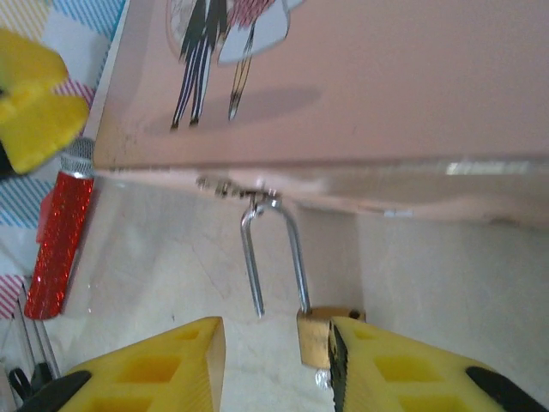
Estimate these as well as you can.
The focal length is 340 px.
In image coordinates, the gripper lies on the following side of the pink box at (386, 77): left.
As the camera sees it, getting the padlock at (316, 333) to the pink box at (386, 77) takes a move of 0.01 meters to the right, 0.08 meters up and 0.07 meters back.
